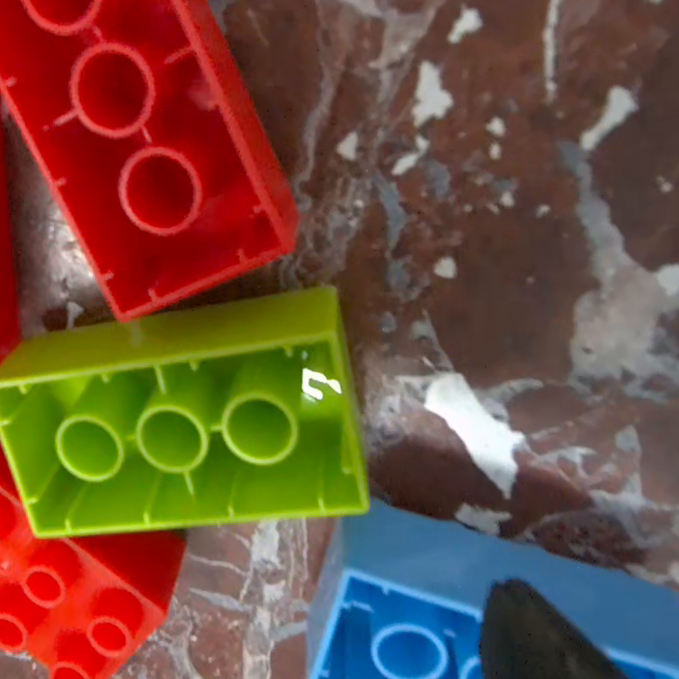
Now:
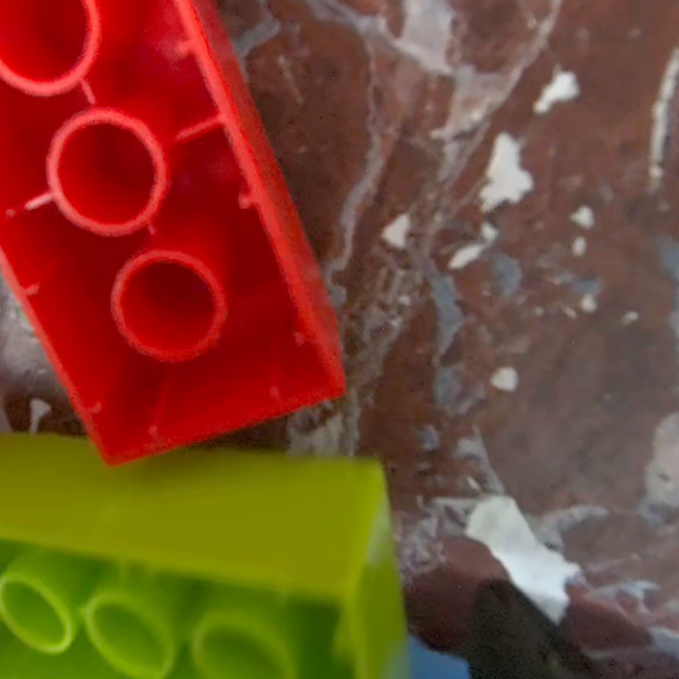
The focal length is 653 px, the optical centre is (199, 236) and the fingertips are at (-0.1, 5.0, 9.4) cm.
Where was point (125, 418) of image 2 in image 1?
[131, 283]
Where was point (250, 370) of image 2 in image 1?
[223, 241]
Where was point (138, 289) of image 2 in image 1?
[138, 179]
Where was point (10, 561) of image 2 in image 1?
[67, 412]
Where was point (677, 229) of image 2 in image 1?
[573, 133]
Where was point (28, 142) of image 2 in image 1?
[57, 72]
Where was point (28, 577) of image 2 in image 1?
[86, 415]
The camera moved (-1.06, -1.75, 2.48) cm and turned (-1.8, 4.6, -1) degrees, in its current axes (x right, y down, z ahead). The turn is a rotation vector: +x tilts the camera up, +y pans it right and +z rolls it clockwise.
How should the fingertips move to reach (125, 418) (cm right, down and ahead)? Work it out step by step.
In image 1: (131, 283)
Lens distortion: small
With the camera's turn undone = (131, 283) rotated by (1.8, -4.6, 1) degrees = (77, 261)
Shift in y = 261 - 418 = -157 px
Pixels from centre = 261 - 236 = 25 px
Depth = (focal length × move down - pixels from centre × move ahead) / shift = (653 × (-1.75) - 25 × 2.48) / (-157) = (-1142.75 - 62) / (-157) = -1204.75 / (-157) = 7.7 cm
Right of the camera = (x - centre x) × depth / focal length = (125 - 199) × 7.7 / 653 = -0.9 cm
Down from the camera = (y - centre y) × depth / focal length = (418 - 236) × 7.7 / 653 = 2.1 cm
From the fingertips = (right, down, depth) - fingertips = (-0.9, 2.1, 7.7) - (-0.1, 5.0, 9.4) = (-0.8, -2.9, -1.7) cm
Between the fingers? no
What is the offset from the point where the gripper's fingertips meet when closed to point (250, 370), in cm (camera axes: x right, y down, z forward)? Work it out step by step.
In image 1: (223, 241)
Lens distortion: small
With the camera's turn undone = (223, 241) rotated by (1.8, -4.6, 1) degrees = (171, 220)
Shift in y = 220 - 370 = -150 px
Pixels from centre = 220 - 236 = -16 px
Depth = (focal length × move down - pixels from centre × move ahead) / shift = (653 × (-1.75) - (-16) × 2.48) / (-150) = (-1142.75 - (-39.68)) / (-150) = -1103.07 / (-150) = 7.4 cm
Right of the camera = (x - centre x) × depth / focal length = (250 - 199) × 7.4 / 653 = 0.6 cm
Down from the camera = (y - centre y) × depth / focal length = (370 - 236) × 7.4 / 653 = 1.5 cm
From the fingertips = (right, down, depth) - fingertips = (0.6, 1.5, 7.4) - (-0.1, 5.0, 9.4) = (0.7, -3.5, -2.0) cm
Between the fingers? no
